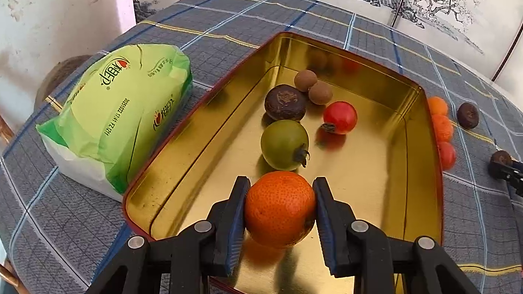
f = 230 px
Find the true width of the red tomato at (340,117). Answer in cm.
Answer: About 3.0 cm
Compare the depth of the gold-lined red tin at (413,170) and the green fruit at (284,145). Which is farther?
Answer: The gold-lined red tin
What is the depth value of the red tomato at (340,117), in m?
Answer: About 0.194 m
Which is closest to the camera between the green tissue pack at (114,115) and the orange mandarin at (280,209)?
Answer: The orange mandarin
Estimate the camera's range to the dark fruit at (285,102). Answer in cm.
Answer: About 19.6 cm
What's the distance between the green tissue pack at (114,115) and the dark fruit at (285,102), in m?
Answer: About 0.137 m
